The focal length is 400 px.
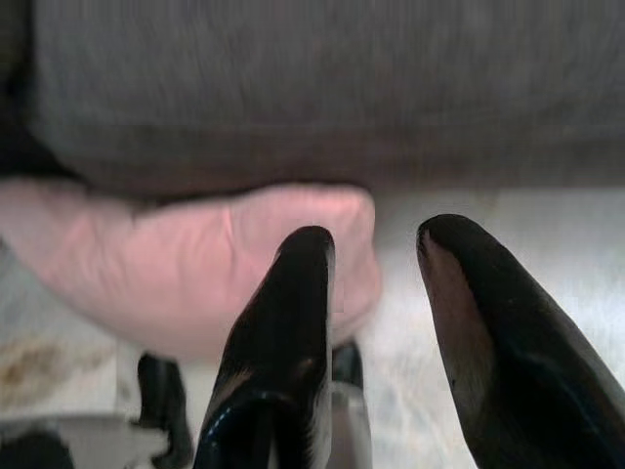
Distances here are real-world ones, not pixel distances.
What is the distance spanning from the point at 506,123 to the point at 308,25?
0.476 feet

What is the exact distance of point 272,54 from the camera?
0.797ft

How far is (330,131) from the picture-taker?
0.272 metres

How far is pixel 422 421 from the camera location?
598mm

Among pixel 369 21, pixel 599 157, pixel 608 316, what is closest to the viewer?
pixel 369 21

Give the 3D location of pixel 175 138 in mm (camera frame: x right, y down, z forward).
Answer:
(-97, -63, 280)

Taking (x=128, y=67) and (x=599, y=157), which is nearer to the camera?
(x=128, y=67)

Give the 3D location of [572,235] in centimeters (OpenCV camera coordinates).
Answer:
(40.8, 1.5, 61.4)

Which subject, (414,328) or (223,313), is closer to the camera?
(223,313)

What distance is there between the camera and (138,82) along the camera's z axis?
0.258m

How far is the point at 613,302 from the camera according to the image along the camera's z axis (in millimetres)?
598

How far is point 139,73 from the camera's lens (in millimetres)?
256

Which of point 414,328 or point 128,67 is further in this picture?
point 414,328

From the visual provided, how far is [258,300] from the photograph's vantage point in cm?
6.8

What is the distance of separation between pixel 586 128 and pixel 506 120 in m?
0.058

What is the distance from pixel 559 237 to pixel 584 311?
11.7cm

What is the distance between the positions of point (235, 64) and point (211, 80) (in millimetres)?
19

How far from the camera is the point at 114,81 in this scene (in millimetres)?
260

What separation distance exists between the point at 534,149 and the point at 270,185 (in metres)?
0.209

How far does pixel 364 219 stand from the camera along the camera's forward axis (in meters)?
0.383

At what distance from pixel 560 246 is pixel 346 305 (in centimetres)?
38.3

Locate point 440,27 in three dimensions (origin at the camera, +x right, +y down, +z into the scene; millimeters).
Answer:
(75, -116, 230)

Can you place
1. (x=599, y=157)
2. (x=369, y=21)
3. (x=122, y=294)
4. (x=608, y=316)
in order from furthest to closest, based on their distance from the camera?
(x=608, y=316) → (x=122, y=294) → (x=599, y=157) → (x=369, y=21)
